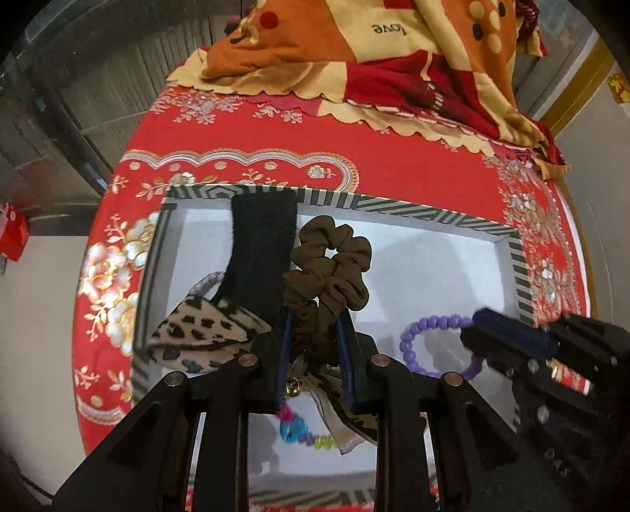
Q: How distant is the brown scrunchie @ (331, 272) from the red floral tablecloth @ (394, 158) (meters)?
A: Close to 0.184 meters.
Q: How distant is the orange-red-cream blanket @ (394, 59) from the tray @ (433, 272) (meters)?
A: Close to 0.314 meters.
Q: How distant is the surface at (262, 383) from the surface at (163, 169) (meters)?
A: Close to 0.234 meters.
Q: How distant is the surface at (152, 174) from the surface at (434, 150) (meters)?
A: Close to 0.325 meters.
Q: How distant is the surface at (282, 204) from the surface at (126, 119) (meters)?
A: Close to 0.805 meters.
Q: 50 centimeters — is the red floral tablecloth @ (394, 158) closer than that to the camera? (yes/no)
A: yes
